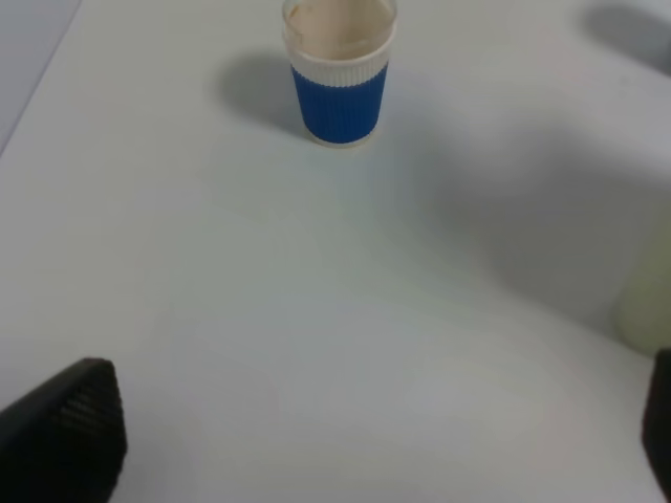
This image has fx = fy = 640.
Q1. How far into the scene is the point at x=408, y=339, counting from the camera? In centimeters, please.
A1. 35.5 centimeters.

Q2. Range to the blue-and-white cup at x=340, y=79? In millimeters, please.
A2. 386 millimeters.

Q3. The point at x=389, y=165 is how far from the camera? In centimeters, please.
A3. 44.2 centimeters.

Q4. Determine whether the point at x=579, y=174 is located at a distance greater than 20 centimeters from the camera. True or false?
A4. True.

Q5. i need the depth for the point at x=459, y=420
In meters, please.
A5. 0.324 meters.

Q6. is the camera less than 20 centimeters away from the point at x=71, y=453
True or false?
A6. True.

